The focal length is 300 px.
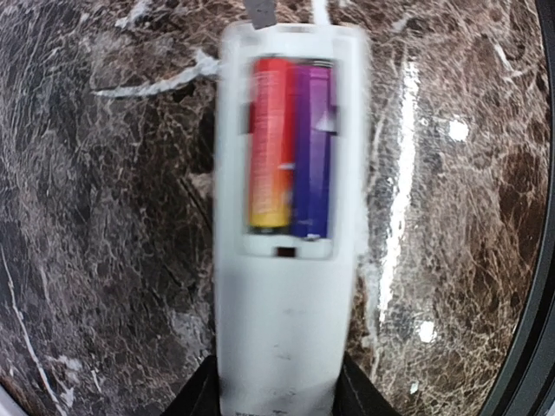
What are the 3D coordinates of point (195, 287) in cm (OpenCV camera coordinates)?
(-2.5, 2.7, 9.7)

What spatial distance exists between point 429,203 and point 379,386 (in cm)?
6.9

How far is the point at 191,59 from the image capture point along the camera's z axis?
0.299ft

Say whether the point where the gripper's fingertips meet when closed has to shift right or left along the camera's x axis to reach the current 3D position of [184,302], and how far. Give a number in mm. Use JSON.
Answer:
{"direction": "left", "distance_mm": 33}

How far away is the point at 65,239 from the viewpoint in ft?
0.337

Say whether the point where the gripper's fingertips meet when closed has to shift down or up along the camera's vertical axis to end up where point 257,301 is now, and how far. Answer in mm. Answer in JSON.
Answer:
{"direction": "up", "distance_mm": 30}

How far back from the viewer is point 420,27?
82mm

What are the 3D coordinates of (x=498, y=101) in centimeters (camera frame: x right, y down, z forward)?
(8.2, -3.8, 8.0)

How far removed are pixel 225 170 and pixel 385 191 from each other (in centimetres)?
4.9

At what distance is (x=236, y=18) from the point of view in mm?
88

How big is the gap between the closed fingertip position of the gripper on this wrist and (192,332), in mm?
33

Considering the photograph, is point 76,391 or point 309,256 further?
point 76,391

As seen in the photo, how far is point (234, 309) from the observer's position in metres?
0.076

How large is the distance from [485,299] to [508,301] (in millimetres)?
13

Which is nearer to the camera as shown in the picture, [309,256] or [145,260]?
[309,256]

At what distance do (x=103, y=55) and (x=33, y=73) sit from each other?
0.152 ft

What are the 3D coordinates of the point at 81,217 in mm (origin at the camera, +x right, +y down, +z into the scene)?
(-74, 4, 101)

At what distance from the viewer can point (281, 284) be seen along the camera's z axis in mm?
74

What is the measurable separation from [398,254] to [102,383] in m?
0.138

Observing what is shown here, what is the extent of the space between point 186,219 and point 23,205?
0.283 ft

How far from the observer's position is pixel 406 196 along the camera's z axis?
0.286 feet

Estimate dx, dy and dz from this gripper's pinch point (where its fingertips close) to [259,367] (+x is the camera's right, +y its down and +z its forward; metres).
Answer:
(-0.005, -0.009, -0.017)

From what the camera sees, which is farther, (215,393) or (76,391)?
(76,391)

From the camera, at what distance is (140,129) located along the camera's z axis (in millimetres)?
95

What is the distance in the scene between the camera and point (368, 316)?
0.300 feet
